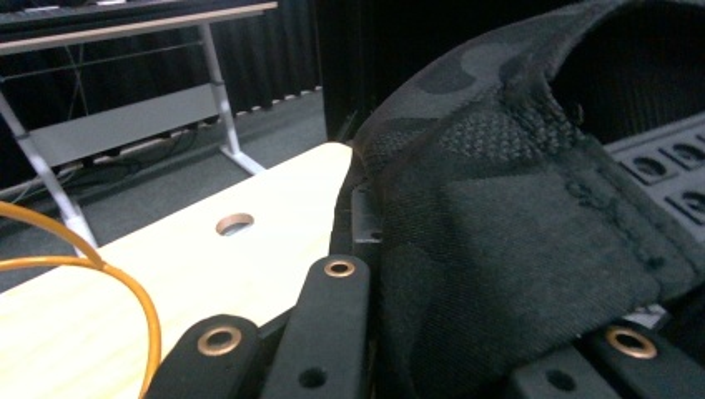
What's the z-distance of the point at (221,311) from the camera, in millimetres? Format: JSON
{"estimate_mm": 359}
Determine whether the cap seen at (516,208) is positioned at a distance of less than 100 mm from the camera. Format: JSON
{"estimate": true}
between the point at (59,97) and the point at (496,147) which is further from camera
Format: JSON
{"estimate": "point at (59,97)"}
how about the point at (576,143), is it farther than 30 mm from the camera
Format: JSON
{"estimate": true}
